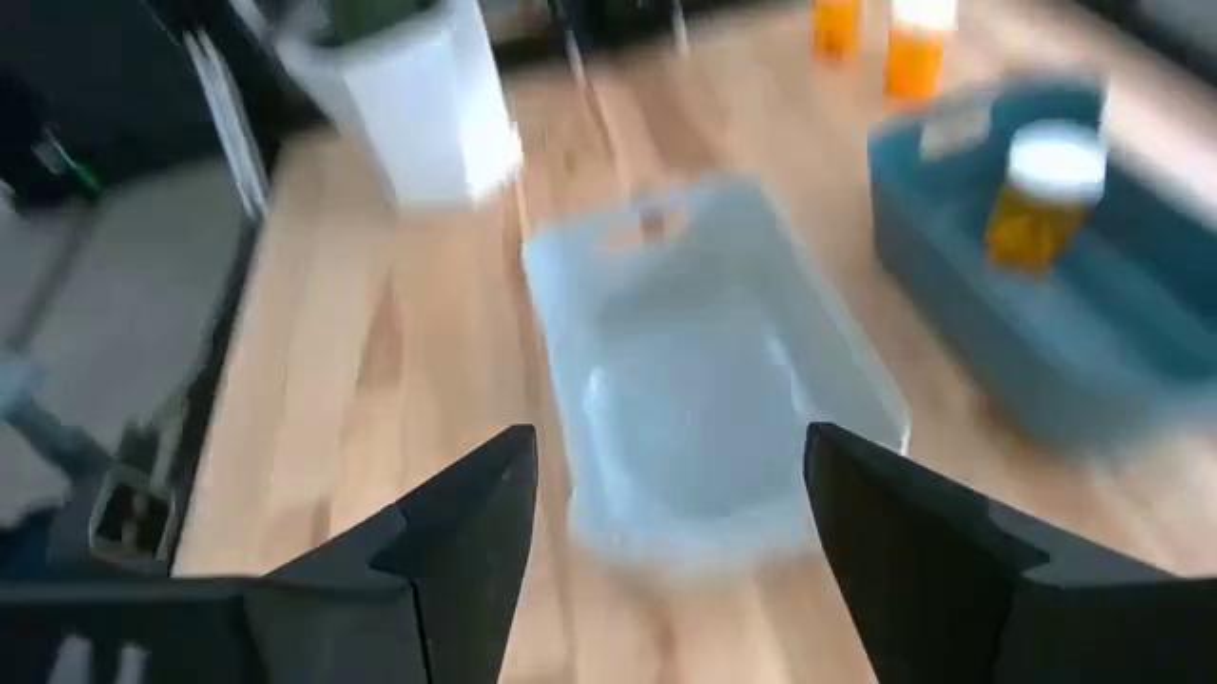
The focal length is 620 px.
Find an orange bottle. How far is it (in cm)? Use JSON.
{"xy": [833, 31], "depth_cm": 52.8}
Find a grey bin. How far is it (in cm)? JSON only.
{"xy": [1084, 341], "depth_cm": 33.1}
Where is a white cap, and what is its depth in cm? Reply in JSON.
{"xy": [1058, 149], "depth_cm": 32.7}
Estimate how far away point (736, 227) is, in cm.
35.3
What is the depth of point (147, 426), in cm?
38.5
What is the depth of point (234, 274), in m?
0.499
